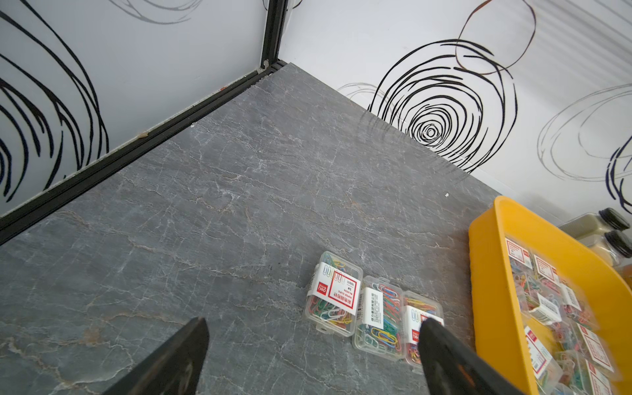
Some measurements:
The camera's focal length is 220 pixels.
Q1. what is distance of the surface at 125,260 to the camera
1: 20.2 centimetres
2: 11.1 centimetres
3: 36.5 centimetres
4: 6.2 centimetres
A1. 1

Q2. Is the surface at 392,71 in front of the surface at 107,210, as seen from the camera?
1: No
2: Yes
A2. 1

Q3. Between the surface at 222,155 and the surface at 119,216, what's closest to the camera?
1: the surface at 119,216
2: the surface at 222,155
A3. 1

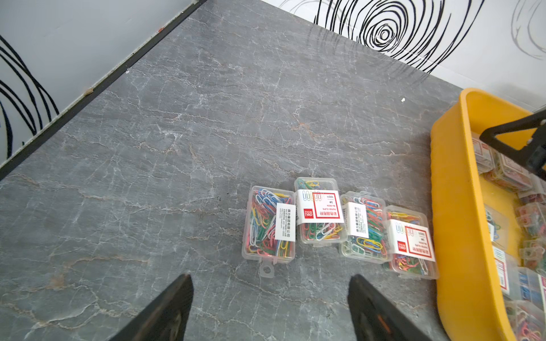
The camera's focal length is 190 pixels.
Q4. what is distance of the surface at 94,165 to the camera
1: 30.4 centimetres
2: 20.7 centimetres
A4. 2

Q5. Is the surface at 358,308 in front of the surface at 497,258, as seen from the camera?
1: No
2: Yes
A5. 2

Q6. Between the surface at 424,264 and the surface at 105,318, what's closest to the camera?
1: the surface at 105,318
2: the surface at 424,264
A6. 1

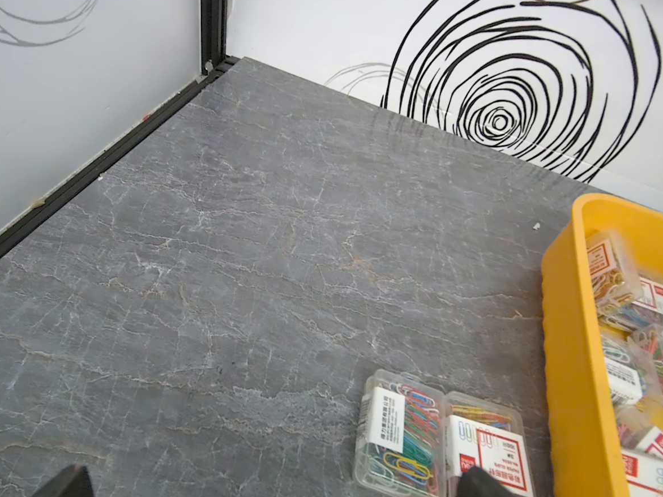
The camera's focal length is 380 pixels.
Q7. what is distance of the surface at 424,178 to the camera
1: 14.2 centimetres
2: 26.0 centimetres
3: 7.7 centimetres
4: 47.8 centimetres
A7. 4

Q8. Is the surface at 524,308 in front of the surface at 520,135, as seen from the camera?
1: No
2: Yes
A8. 2

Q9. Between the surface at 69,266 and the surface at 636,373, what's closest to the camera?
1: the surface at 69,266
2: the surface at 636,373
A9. 1

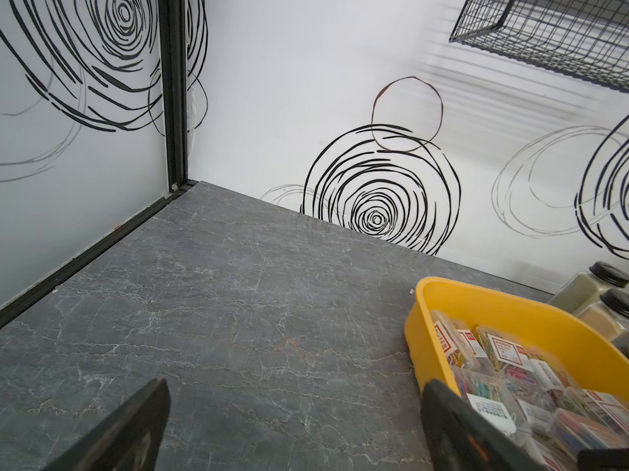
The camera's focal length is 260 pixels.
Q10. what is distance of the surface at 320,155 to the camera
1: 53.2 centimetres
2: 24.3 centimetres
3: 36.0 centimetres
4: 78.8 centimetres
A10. 1

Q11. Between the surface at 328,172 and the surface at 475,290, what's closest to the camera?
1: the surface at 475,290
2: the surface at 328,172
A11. 1

